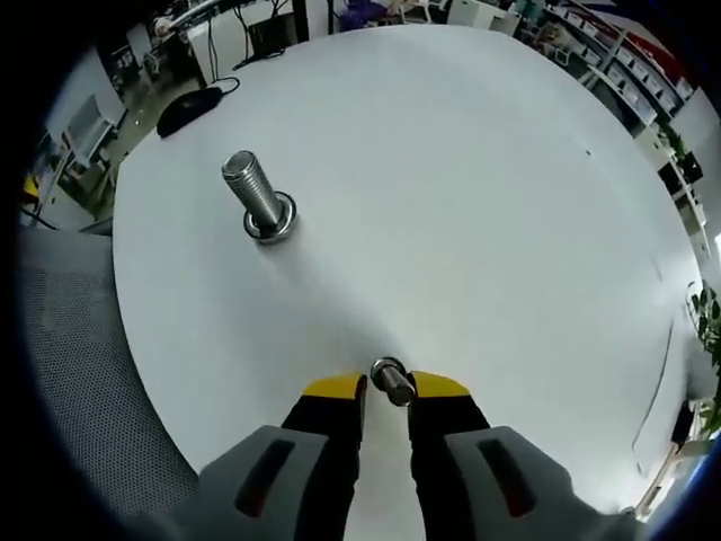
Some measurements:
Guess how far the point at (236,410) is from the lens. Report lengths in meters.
about 0.115 m
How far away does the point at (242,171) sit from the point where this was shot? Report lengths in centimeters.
about 9.2 cm
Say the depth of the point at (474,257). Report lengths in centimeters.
about 15.4 cm
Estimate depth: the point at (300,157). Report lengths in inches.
about 6.9 in
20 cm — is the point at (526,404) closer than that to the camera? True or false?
true
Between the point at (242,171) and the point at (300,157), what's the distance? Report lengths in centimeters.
about 9.5 cm
